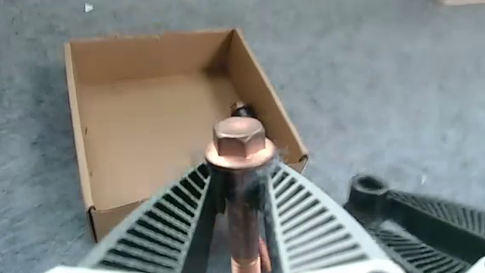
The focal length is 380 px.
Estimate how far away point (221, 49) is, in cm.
37.2
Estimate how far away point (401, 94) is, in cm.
41.7
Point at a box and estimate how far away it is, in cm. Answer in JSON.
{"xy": [149, 95], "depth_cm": 35.1}
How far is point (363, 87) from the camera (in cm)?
41.4
